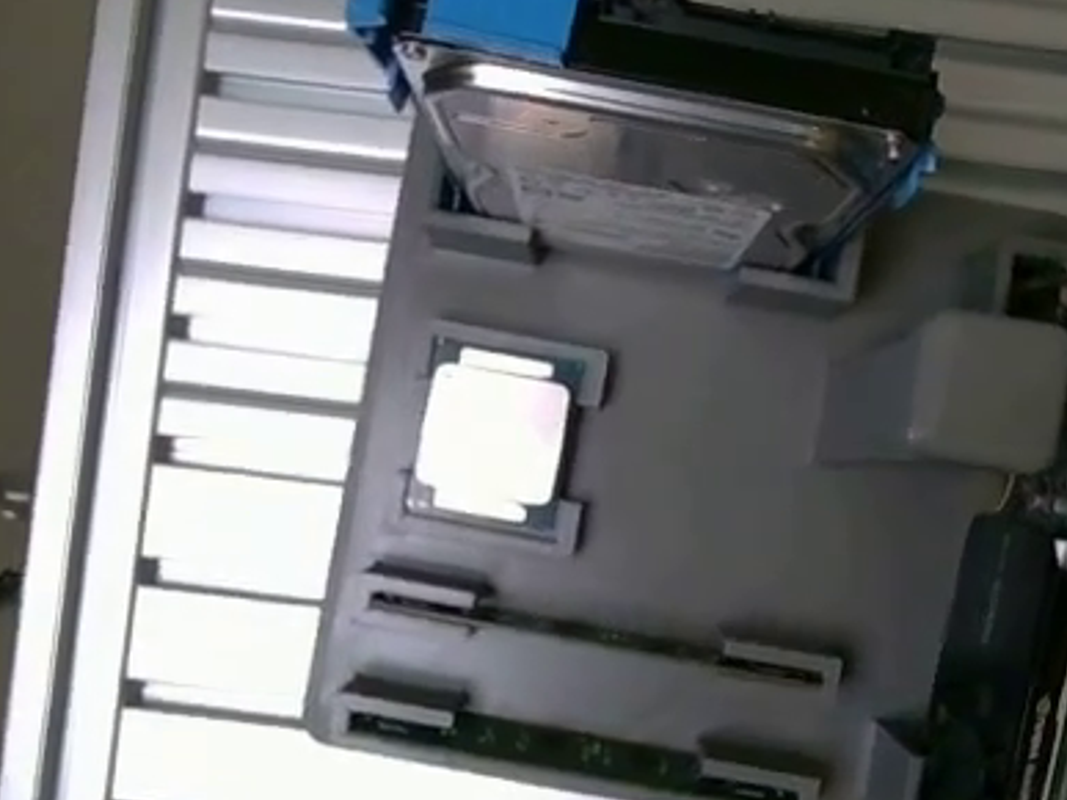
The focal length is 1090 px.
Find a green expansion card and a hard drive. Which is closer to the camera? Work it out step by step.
Green expansion card: at (1054, 561), depth ≈ 27.0 cm
Hard drive: at (646, 147), depth ≈ 21.5 cm
Compare the depths: 21.5 < 27.0
Closer to the camera: hard drive
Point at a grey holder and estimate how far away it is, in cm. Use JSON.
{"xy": [685, 503], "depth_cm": 34.3}
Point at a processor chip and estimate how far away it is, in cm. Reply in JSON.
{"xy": [494, 434], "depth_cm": 33.0}
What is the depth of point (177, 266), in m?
0.356
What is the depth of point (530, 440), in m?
0.330
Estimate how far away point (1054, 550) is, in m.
0.271
